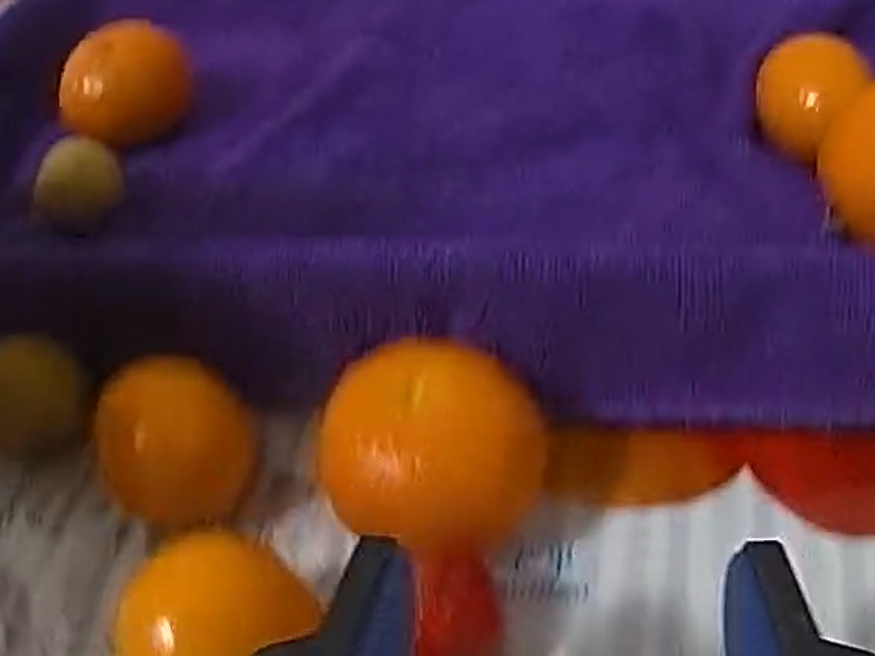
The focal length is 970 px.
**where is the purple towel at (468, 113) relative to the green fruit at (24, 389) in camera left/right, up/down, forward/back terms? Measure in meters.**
0.088 metres right, 0.073 metres up and 0.085 metres forward

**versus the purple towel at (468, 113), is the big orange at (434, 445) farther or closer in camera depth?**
closer

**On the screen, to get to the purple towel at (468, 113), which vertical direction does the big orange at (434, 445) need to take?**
up

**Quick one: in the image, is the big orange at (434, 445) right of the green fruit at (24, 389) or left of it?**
right

